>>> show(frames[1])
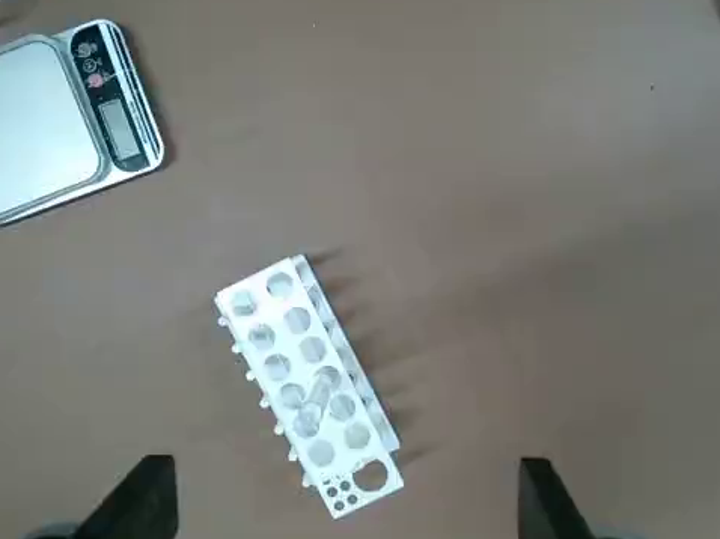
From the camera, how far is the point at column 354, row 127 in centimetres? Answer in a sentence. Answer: The depth is 58 cm.
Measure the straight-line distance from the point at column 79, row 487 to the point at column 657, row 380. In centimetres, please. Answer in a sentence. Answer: It's about 61 cm.
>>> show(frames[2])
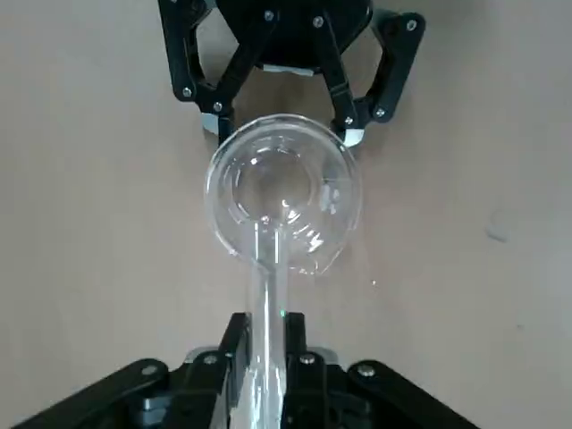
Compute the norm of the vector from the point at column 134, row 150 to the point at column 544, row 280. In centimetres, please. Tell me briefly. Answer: Estimated: 35 cm.
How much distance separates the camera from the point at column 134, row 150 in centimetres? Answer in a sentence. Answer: It's 25 cm away.
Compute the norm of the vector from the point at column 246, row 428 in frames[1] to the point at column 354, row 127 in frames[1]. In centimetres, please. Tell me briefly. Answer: Looks like 32 cm.
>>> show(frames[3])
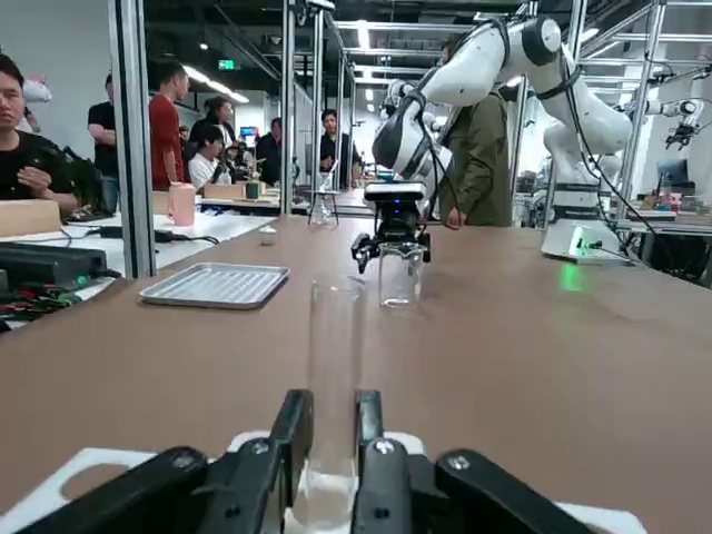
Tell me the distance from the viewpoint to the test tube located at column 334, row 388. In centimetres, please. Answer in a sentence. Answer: The test tube located at column 334, row 388 sits about 14 cm away.
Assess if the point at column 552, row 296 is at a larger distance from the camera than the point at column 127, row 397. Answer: yep
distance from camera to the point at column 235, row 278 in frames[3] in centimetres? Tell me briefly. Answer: 82 cm.
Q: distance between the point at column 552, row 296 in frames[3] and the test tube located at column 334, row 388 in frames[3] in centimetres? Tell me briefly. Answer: About 76 cm.
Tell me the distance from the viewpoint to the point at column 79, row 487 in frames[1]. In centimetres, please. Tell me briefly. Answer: Close to 61 cm.
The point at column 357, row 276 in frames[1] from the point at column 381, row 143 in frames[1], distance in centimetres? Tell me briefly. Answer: Just about 13 cm.
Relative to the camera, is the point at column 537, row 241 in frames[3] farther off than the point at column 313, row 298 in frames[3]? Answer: yep
